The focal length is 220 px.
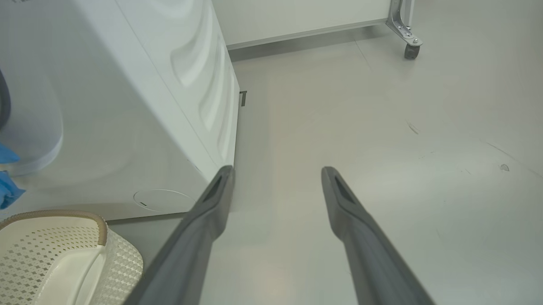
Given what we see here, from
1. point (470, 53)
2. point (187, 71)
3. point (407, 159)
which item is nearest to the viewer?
point (187, 71)

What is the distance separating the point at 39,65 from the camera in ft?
0.670

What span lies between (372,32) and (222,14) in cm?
60.3

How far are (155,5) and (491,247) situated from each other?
2.155 feet

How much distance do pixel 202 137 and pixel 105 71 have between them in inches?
7.31

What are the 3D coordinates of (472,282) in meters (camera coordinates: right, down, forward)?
(0.328, 0.213, 0.353)

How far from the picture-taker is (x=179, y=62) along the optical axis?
1.103 feet

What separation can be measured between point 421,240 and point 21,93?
63.6 centimetres

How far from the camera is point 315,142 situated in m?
0.587

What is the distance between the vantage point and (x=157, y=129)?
0.931 ft

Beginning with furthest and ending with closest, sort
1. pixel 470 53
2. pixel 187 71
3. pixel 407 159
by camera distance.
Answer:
pixel 470 53 > pixel 407 159 > pixel 187 71

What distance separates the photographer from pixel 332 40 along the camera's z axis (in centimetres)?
90.8

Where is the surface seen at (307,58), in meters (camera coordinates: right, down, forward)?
(0.138, -0.364, 0.853)

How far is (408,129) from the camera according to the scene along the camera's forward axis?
56.8 cm

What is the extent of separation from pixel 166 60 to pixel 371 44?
0.810m

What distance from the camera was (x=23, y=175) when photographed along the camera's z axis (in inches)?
13.26

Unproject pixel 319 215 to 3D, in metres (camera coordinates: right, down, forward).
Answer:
(0.097, 0.131, 0.463)

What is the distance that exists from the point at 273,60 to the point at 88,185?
73.7 cm

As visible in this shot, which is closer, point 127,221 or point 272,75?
point 127,221

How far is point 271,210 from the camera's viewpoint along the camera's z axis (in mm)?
487

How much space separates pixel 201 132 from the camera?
1.267 feet

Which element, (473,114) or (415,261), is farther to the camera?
(473,114)

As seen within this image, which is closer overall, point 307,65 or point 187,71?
point 187,71
